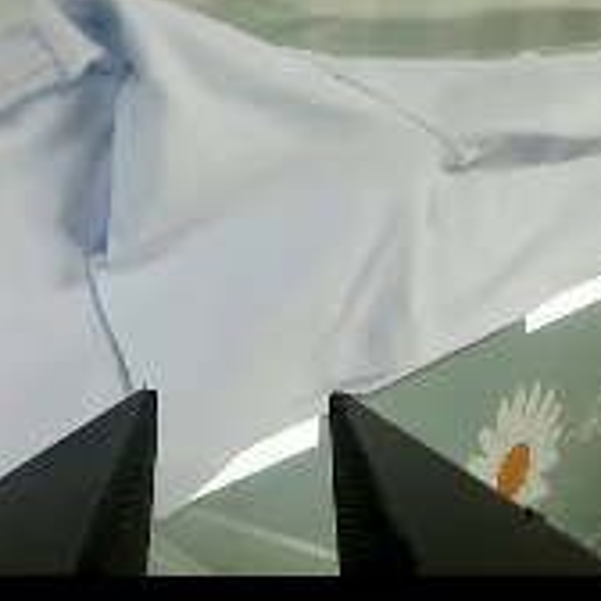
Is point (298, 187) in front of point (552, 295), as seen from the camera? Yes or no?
yes
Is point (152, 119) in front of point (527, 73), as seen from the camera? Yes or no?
yes
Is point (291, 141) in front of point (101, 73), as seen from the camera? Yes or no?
no
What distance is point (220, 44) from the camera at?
0.299 metres
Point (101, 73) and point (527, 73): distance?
0.256 metres
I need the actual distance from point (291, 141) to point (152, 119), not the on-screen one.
0.067 metres
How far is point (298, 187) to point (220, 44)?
0.070 metres
